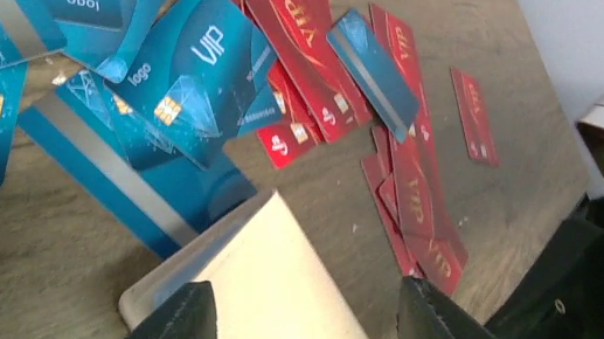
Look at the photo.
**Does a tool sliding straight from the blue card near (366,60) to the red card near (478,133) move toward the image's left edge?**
No.

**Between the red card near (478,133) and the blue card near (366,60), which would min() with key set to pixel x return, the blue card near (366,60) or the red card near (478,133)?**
The blue card.

